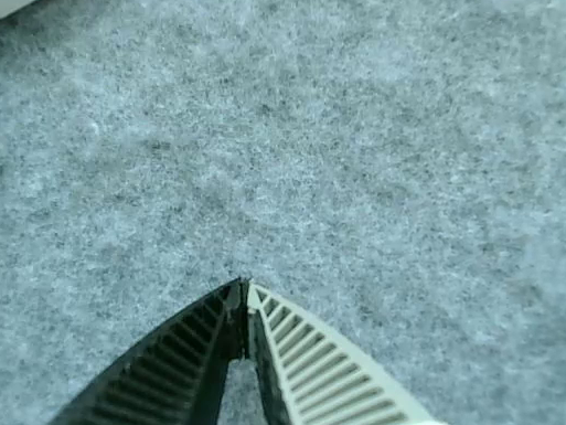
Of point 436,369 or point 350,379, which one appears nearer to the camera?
point 350,379

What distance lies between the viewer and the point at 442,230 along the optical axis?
0.13 meters

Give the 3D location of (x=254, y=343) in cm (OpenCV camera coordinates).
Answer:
(-0.6, 3.0, 11.2)

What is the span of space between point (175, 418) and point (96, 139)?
80mm

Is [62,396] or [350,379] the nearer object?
[350,379]

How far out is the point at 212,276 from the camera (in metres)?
0.13

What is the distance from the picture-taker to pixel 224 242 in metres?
0.13

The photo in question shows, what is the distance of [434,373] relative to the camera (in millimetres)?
128

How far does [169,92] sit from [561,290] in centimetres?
11.3

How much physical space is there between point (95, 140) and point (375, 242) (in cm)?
7.8

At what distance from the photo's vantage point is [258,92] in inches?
5.17

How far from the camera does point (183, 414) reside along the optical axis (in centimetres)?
8.2

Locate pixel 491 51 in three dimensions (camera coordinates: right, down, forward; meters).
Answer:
(0.054, -0.041, 0.131)

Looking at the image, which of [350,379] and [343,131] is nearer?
[350,379]

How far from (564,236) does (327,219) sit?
0.197 ft

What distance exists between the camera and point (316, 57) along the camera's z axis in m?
0.13

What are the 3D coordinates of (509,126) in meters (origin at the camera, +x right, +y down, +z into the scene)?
(0.058, -0.022, 0.130)

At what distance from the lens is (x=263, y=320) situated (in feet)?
0.35

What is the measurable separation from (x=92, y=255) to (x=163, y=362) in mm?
49

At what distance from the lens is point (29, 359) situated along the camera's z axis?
0.421 ft
